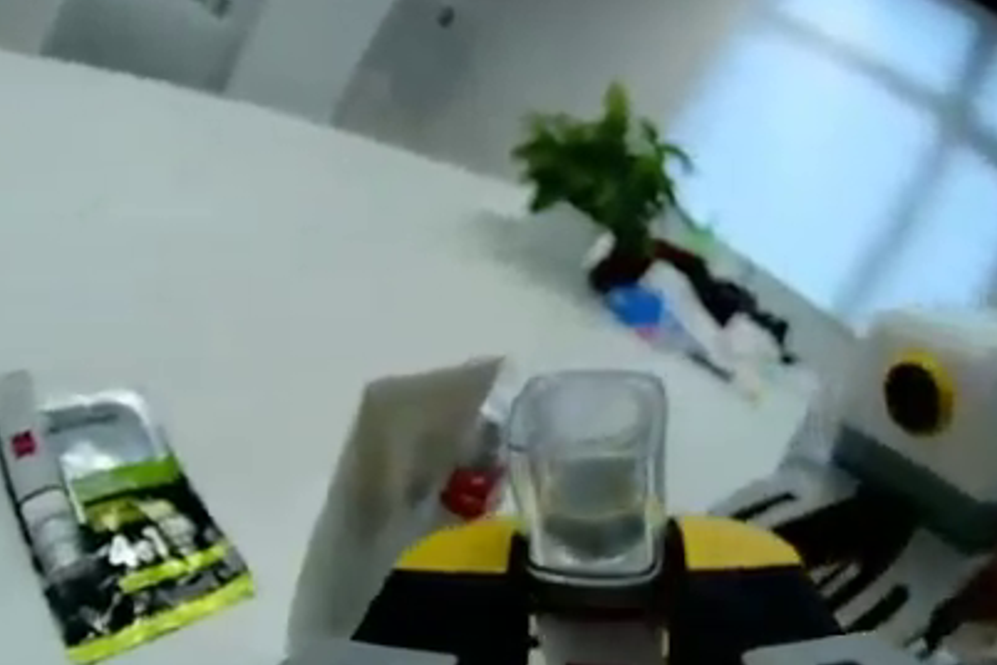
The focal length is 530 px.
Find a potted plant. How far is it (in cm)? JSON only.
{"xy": [606, 167], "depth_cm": 100.3}
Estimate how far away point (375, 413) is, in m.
0.119
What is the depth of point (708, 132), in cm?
230.8
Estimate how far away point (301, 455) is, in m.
0.300
